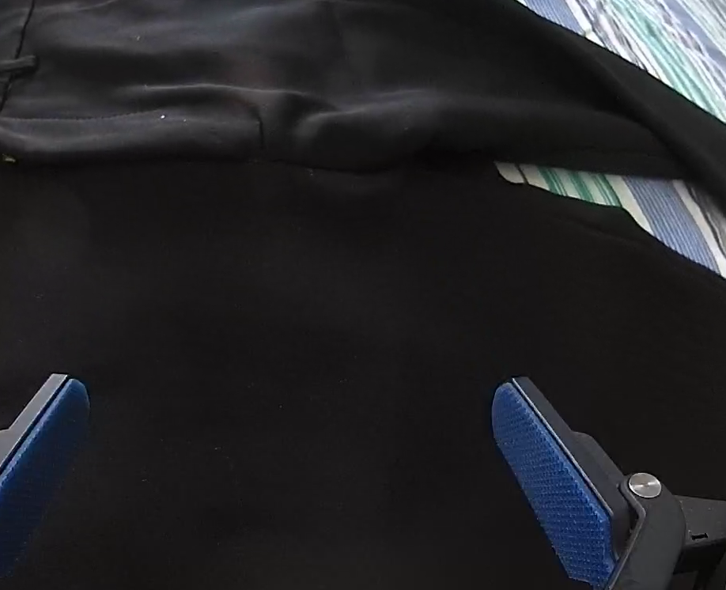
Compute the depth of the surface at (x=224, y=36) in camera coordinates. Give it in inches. 8.4 in
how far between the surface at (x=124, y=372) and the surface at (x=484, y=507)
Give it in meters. 0.119 m
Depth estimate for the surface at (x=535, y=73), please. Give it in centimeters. 24.4 cm
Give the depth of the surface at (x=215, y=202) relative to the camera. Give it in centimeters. 16.7 cm
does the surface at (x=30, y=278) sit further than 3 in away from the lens yes
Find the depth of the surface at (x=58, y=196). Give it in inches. 6.1 in
